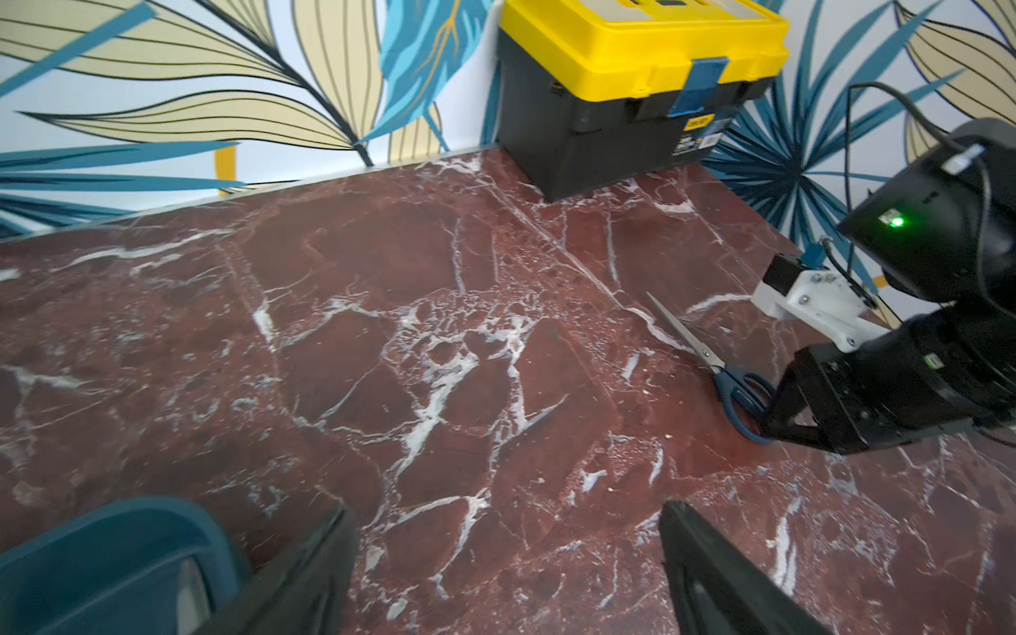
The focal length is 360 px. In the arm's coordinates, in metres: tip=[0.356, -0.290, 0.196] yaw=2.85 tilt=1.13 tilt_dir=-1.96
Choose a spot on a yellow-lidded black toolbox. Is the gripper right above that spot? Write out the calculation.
Yellow-lidded black toolbox: pixel (633, 78)
Where the gripper would land: (454, 569)
Gap right in the picture ≈ 0.130 m
Gap up in the picture ≈ 0.371 m
Picture right, in the arm's axes = (cos(yaw), sin(yaw)) = (cos(2.85), sin(2.85)) = (-0.958, 0.287)
Picture up, in the arm's axes = (-sin(yaw), cos(yaw)) = (-0.287, -0.958)
Move = gap right * picture right + gap up * picture up = 0.130 * (-0.958, 0.287) + 0.371 * (-0.287, -0.958) = (-0.231, -0.318) m
New position = tip + move = (0.356, -0.290) + (-0.231, -0.318) = (0.125, -0.608) m
Distance to move = sqrt((-0.231)^2 + (-0.318)^2) = 0.393 m
Lined up (within 0.02 m)? 0.393 >= 0.02, so no
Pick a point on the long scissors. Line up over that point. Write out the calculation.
Long scissors: pixel (738, 384)
Where the gripper would land: (454, 569)
Gap right in the picture ≈ 0.258 m
Gap up in the picture ≈ 0.140 m
Picture right, in the arm's axes = (cos(yaw), sin(yaw)) = (cos(2.85), sin(2.85)) = (-0.958, 0.287)
Picture up, in the arm's axes = (-sin(yaw), cos(yaw)) = (-0.287, -0.958)
Move = gap right * picture right + gap up * picture up = 0.258 * (-0.958, 0.287) + 0.140 * (-0.287, -0.958) = (-0.287, -0.060) m
New position = tip + move = (0.356, -0.290) + (-0.287, -0.060) = (0.069, -0.350) m
Distance to move = sqrt((-0.287)^2 + (-0.060)^2) = 0.293 m
Lined up before the move (within 0.02 m)? 0.293 >= 0.02, so no
